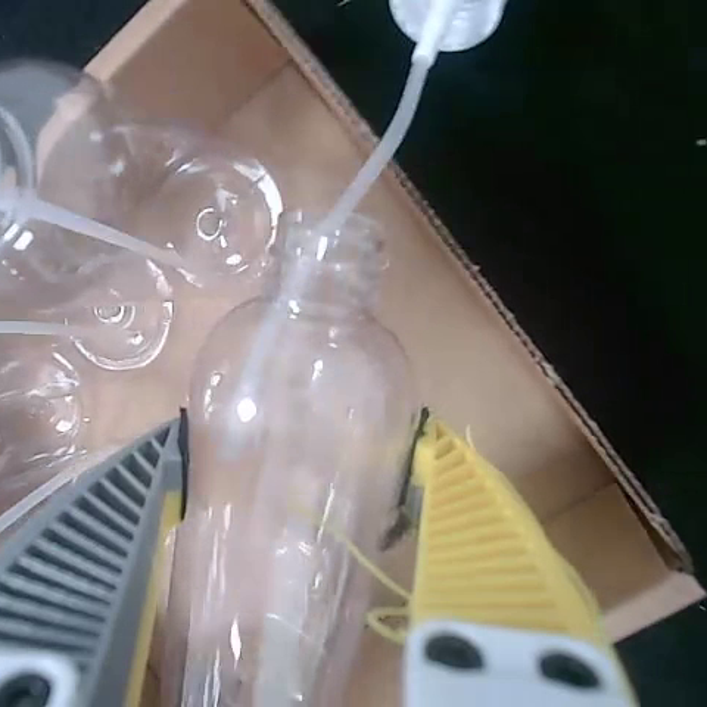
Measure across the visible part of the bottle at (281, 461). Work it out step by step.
True size ~ 3.9 cm
Edge pixels: (190, 452), (399, 473)
Size in pixels = sqrt((399 - 190)**2 + (473 - 452)**2) = 210 px
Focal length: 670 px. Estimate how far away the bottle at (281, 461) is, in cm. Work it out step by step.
Depth = focal length * true size / size in pixels = 670 * 3.9 / 210 = 12.4 cm
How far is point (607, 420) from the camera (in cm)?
17.4
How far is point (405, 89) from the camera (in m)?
0.185
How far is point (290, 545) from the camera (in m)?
0.120
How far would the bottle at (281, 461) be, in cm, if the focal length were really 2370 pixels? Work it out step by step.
Depth = focal length * true size / size in pixels = 2370 * 3.9 / 210 = 44.0 cm
